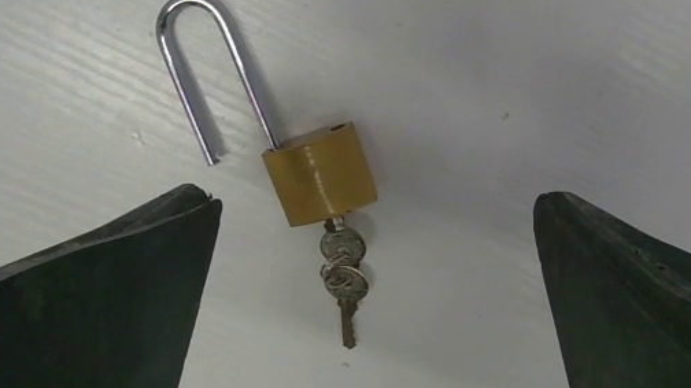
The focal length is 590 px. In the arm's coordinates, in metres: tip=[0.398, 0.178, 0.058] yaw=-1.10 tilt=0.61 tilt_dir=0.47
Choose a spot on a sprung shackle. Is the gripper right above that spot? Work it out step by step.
Sprung shackle: at (237, 56)
Where the gripper would land: (376, 141)
Gap right in the image ≈ -0.043 m
Gap up in the image ≈ 0.028 m
Image right, in the arm's axes = (cos(yaw), sin(yaw)) = (cos(-1.10), sin(-1.10)) = (0.454, -0.891)
Image up, in the arm's axes = (-sin(yaw), cos(yaw)) = (0.891, 0.454)
Move = gap right × image right + gap up × image up = -0.043 × (0.454, -0.891) + 0.028 × (0.891, 0.454) = (0.005, 0.051) m
New position = tip + move = (0.398, 0.178) + (0.005, 0.051) = (0.403, 0.229) m
Distance to move = √(0.005² + 0.051²) = 0.051 m
Lined up (within 0.02 m)? 0.051 ≥ 0.02, so no
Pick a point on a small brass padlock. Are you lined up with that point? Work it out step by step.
Small brass padlock: at (320, 177)
Where the gripper would land: (376, 141)
Gap right in the image ≈ -0.017 m
Gap up in the image ≈ -0.007 m
Image right, in the arm's axes = (cos(yaw), sin(yaw)) = (cos(-1.10), sin(-1.10)) = (0.454, -0.891)
Image up, in the arm's axes = (-sin(yaw), cos(yaw)) = (0.891, 0.454)
Move = gap right × image right + gap up × image up = -0.017 × (0.454, -0.891) + (-0.007) × (0.891, 0.454) = (-0.014, 0.012) m
New position = tip + move = (0.398, 0.178) + (-0.014, 0.012) = (0.384, 0.190) m
Distance to move = √((-0.014)² + 0.012²) = 0.018 m
Lined up (within 0.02 m)? 0.018 < 0.02, so yes
